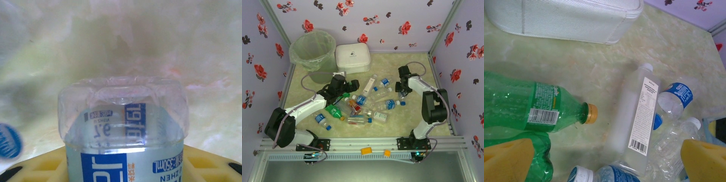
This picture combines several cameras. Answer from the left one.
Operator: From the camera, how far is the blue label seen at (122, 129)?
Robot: 5.6 cm from the camera.
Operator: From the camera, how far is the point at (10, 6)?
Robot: 11.0 cm from the camera.
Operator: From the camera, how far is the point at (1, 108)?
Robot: 12.0 cm from the camera.
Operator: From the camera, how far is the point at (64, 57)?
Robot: 11.8 cm from the camera.
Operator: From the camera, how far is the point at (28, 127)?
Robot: 12.4 cm from the camera.
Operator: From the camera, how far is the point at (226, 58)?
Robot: 12.9 cm from the camera.
